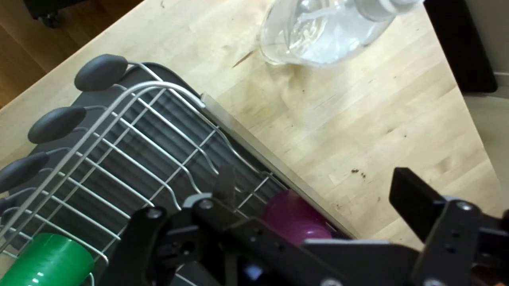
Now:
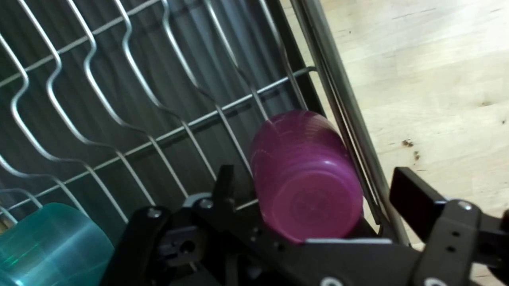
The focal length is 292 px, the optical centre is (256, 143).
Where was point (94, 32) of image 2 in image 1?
[151, 198]
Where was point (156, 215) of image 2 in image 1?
on the gripper
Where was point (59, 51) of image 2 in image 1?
hidden
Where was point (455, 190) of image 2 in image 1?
hidden
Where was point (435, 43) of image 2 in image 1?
[344, 111]
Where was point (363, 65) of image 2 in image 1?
[308, 140]
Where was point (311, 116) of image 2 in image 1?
[290, 197]
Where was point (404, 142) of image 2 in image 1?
[352, 171]
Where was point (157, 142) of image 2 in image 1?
hidden
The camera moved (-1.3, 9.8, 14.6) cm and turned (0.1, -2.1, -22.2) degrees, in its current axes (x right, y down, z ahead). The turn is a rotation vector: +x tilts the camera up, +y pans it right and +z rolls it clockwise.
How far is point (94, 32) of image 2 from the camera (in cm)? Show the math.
Same point in image 1: (151, 198)
Lens distortion: small
With the camera's turn undone = (151, 198) rotated by (-0.1, 2.1, 22.2) degrees = (150, 157)
Disparity in y = 157 - 32 = 125 px
Pixels from centre = 157 - 143 = 14 px
Depth = (focal length * move down - pixels from centre * move ahead) / disparity = (292 * 9.8 - 14 * 14.6) / 125 = (2861.6 - 204.4) / 125 = 2657.2 / 125 = 21.3 cm
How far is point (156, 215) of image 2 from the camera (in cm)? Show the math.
Same point in image 1: it moves with the camera, so can't triangulate
Depth by eye ≈ 10.5 cm
